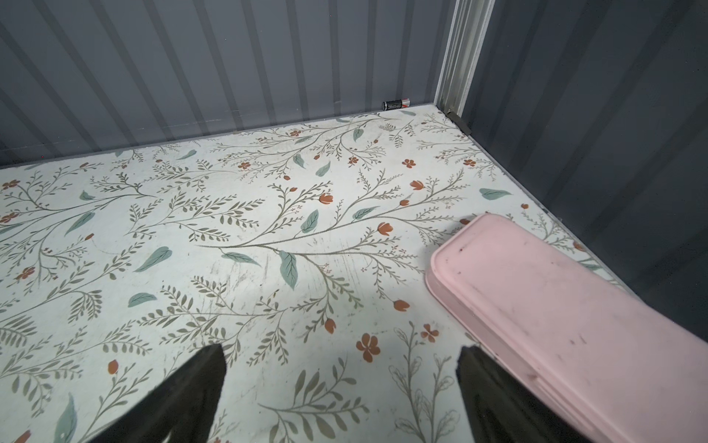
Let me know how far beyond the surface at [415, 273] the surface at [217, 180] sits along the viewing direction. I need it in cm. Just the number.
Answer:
9.3
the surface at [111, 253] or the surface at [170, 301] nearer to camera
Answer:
surface at [170, 301]
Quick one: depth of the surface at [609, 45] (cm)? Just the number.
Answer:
21.9
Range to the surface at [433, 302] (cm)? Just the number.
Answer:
20.1
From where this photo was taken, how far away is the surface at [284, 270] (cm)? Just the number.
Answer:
22.6
